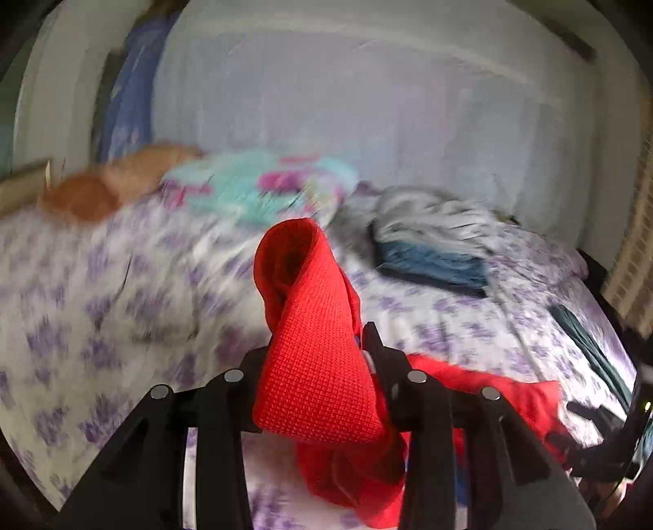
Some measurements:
the surface at 148,155 depth from viewpoint	59 cm.
point-to-point distance the surface at 148,155–the surface at 505,155	115 cm.
line length the surface at 324,189 to the surface at 243,63	64 cm.
sensor-to-surface at 487,172 distance	66 cm.
farther from lens, the surface at 309,80 or the surface at 324,189	The surface at 309,80.
the surface at 243,63 camera distance	63 cm.
the surface at 164,357 depth estimate	19 cm.
the surface at 505,155 z distance from camera	61 cm.
